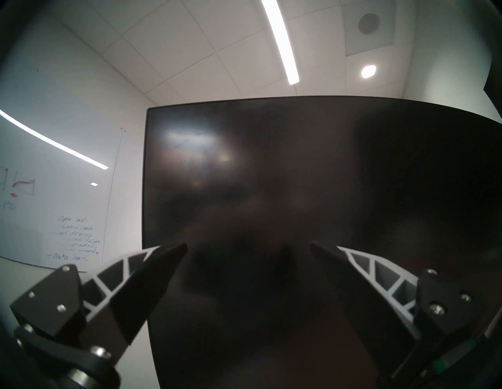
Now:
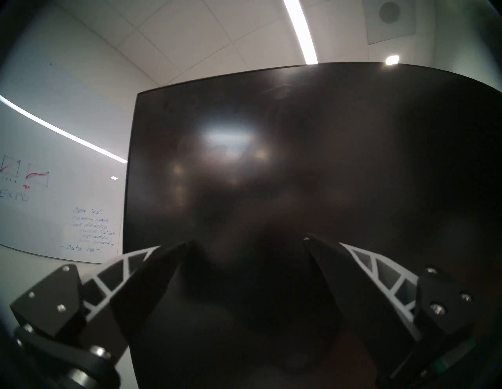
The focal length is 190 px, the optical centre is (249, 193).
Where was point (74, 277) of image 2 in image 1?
on the gripper
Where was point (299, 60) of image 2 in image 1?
[279, 70]
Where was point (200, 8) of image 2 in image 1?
[185, 17]
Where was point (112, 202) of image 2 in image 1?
[96, 209]
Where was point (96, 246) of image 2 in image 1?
[82, 254]
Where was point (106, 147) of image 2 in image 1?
[89, 155]
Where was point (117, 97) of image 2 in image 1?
[101, 104]
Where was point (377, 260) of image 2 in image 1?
on the gripper
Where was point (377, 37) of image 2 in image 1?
[355, 49]
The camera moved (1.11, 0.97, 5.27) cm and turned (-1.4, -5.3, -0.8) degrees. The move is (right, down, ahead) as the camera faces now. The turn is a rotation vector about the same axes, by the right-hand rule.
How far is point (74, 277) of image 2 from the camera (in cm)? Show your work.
Same point in image 1: it moves with the camera, so can't triangulate
Estimated depth ≈ 5.3 cm
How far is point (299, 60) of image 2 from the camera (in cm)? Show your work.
Same point in image 1: (279, 70)
Lens distortion: too large to triangulate
Estimated depth ≈ 178.5 cm
